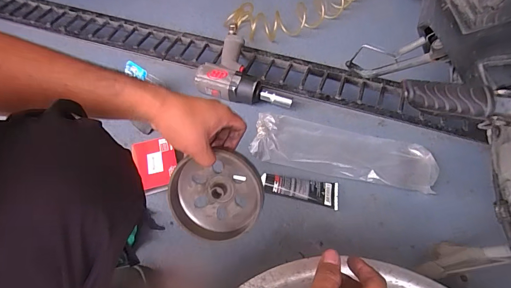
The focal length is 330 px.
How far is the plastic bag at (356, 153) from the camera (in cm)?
71.3
